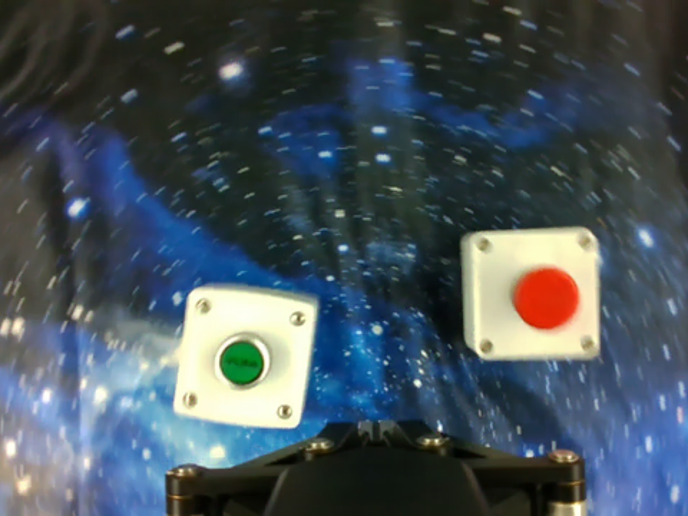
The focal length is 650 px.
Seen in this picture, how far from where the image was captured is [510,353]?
0.37 metres

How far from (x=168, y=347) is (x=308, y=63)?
0.688 ft

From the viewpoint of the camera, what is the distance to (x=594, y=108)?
1.396 feet

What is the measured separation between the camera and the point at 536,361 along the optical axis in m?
0.43

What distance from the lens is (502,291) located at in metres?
0.37

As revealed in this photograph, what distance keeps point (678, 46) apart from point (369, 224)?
237mm

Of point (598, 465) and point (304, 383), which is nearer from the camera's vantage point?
point (304, 383)

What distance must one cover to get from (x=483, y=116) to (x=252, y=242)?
0.17m

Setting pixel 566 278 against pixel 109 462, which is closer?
pixel 566 278

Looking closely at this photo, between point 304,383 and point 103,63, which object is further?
point 103,63

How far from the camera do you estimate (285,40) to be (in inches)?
16.95

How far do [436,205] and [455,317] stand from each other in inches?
3.00

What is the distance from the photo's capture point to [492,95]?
427mm

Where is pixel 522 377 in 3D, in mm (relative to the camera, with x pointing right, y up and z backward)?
(121, -81, -431)

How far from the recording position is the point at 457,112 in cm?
42.8

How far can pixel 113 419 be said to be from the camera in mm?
440

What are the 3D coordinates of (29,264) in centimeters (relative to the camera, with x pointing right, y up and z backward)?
(-20.7, -0.4, -44.0)

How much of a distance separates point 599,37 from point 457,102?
0.339 ft

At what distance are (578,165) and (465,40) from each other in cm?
11.2

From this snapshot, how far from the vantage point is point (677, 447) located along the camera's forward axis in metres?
0.43

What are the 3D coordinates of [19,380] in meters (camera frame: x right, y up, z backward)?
(-0.215, -0.081, -0.442)
